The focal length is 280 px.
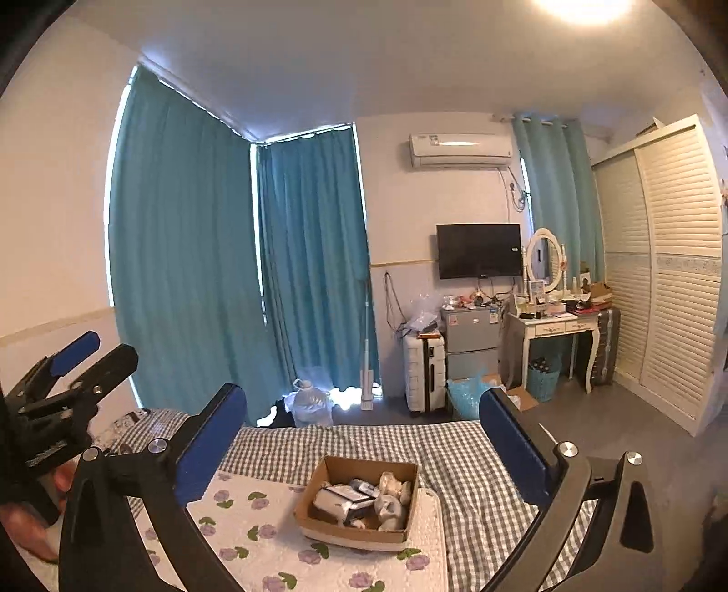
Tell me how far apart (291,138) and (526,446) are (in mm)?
2771

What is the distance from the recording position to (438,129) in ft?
6.574

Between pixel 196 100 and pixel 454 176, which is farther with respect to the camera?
pixel 454 176

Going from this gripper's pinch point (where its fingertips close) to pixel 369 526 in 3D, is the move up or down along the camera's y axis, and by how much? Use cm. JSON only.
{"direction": "down", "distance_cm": 43.2}

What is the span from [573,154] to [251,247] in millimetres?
3037

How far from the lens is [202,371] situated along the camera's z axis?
143.1cm

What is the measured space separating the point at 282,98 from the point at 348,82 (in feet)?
1.597

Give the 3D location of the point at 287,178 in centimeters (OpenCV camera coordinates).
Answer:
(-67.2, -112.5, 225.1)

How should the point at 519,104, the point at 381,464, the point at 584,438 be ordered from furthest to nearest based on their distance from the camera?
the point at 519,104 → the point at 584,438 → the point at 381,464

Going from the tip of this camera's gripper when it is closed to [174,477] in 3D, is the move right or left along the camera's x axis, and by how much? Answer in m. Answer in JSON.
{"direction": "left", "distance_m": 0.055}

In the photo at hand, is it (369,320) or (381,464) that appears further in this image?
(369,320)

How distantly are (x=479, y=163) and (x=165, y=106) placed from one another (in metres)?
2.294

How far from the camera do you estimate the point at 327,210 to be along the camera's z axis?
2261mm

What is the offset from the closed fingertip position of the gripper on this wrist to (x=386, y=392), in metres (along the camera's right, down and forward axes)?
(0.205, 0.729, 2.257)

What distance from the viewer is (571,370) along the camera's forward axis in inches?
77.72

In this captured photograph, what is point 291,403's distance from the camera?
6.005ft

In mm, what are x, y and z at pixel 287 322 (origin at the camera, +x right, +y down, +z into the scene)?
(-663, 145, 2413)

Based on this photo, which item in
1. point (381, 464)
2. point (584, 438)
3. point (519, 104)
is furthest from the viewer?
point (519, 104)

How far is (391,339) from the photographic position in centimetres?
231.1

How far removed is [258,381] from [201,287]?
897mm

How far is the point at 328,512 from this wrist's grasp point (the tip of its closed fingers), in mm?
482

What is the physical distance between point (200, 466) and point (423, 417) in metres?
2.120

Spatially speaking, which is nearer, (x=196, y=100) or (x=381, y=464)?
(x=381, y=464)

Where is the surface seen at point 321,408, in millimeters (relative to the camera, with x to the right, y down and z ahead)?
(-272, 680, 1758)

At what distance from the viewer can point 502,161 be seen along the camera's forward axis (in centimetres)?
188.7

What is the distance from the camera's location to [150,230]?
1.073m

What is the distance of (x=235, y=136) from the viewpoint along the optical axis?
185.5 cm
